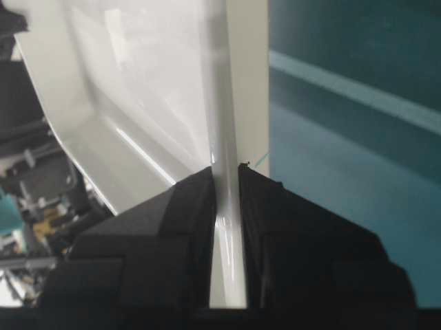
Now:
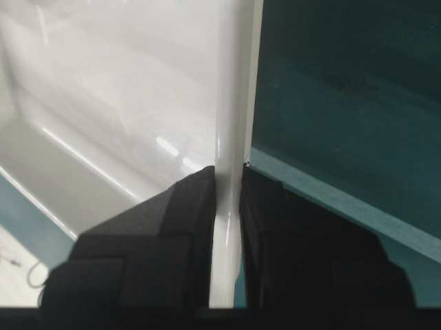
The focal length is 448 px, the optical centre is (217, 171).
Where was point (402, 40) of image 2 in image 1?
out of view
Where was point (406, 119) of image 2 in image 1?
out of view
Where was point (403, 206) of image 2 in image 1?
out of view
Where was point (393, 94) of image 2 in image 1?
out of view
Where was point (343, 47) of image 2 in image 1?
out of view
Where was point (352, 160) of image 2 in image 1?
out of view
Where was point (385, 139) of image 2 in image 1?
out of view
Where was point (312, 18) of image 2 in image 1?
out of view
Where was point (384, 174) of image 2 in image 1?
out of view
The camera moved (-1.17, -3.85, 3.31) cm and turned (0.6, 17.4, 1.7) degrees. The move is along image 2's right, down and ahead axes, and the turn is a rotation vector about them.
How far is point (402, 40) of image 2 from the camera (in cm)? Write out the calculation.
In image 1: out of view, so can't triangulate
Depth ≈ 18.0 cm
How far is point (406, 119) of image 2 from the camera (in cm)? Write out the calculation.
In image 1: out of view, so can't triangulate
Depth ≈ 19.1 cm
